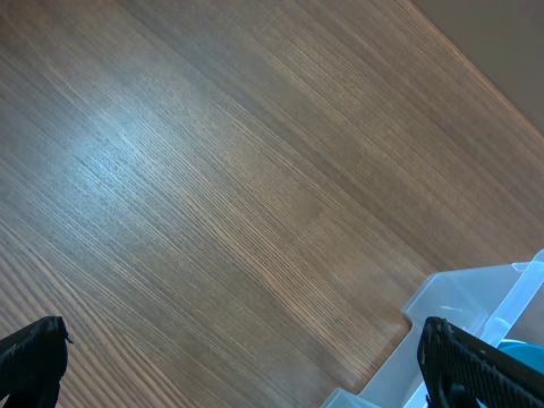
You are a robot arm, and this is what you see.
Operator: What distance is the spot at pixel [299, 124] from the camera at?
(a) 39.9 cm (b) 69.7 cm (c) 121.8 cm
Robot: a
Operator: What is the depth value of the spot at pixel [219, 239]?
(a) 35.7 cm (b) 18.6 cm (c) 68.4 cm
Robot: a
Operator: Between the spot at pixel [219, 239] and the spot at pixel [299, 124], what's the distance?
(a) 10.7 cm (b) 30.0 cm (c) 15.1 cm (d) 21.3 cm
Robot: c
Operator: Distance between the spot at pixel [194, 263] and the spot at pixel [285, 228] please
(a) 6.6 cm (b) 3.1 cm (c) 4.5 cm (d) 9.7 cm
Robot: d
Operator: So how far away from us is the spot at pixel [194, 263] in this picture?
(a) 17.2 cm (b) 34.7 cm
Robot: b
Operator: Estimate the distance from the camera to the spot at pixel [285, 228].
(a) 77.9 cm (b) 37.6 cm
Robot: b
